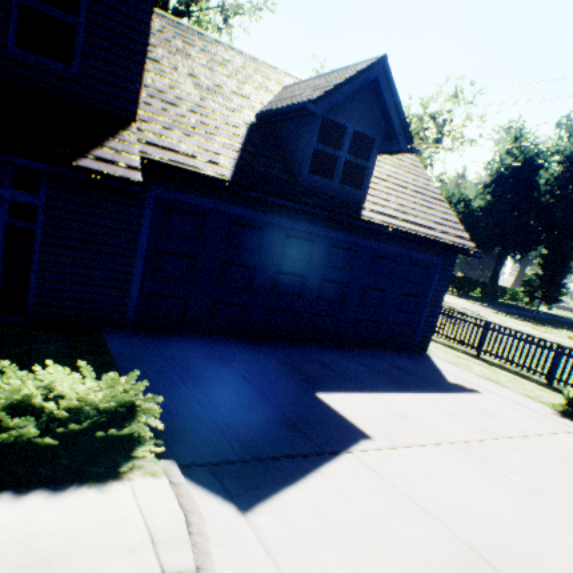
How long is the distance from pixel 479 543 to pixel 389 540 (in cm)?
105

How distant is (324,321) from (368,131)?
195 inches

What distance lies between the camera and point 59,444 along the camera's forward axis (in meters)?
3.98

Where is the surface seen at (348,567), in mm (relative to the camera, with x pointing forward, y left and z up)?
(3549, -529, -2417)

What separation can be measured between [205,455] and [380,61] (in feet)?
30.3

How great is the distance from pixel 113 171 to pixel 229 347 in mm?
4283

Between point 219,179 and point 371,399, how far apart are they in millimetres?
5350

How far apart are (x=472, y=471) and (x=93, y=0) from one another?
9556 mm

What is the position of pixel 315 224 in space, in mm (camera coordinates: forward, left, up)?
(10623, -676, 1491)

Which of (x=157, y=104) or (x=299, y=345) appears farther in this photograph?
(x=299, y=345)

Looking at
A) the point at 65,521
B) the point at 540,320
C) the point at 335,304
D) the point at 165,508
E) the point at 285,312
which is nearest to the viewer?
the point at 65,521

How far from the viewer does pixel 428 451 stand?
21.1 feet

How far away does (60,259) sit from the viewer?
7.84 metres

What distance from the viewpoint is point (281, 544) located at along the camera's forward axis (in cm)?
361

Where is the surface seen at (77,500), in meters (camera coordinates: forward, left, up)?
(3.46, 1.80, -1.84)

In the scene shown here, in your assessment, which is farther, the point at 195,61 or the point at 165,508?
the point at 195,61

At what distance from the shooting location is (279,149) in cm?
1099

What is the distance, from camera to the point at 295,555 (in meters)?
3.53

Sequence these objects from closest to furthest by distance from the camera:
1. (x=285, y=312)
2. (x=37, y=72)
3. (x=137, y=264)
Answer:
(x=37, y=72)
(x=137, y=264)
(x=285, y=312)

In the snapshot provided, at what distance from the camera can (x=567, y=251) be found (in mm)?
64482

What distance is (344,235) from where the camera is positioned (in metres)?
11.2

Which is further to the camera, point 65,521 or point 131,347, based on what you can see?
point 131,347

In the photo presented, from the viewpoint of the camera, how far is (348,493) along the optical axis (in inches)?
185
